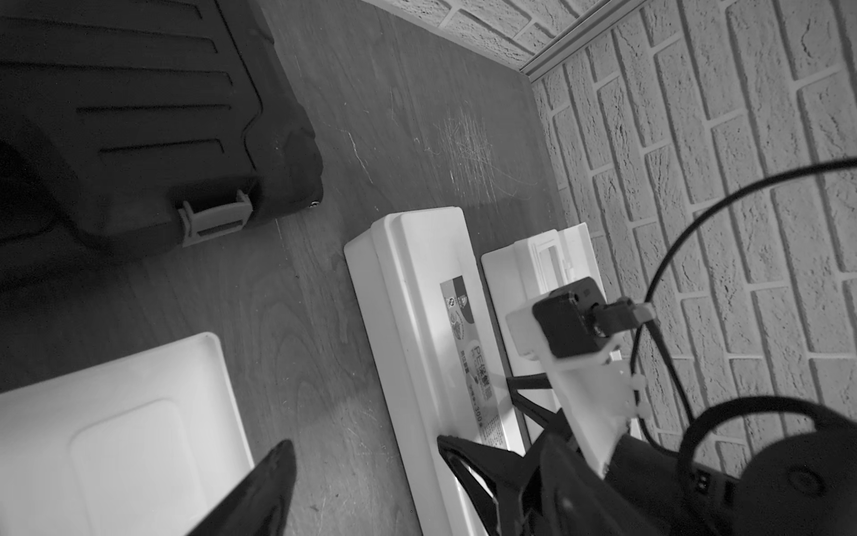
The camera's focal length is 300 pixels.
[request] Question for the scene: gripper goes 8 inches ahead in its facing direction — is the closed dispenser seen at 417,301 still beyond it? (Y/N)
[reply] N.
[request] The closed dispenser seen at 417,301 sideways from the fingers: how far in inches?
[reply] 0.2 inches to the left.
